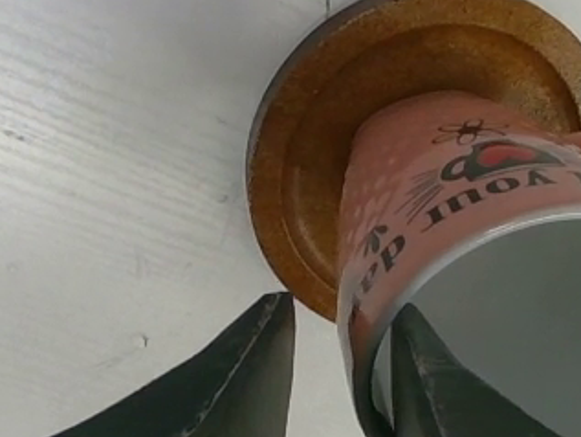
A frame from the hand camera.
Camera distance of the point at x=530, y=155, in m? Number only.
0.129
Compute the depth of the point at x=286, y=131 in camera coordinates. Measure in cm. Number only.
19.4
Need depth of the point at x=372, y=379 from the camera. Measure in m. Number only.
0.124
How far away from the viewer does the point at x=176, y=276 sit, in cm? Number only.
22.0
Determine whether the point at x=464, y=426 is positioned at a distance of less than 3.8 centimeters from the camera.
no
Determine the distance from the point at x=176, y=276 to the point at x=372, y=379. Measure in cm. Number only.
10.8
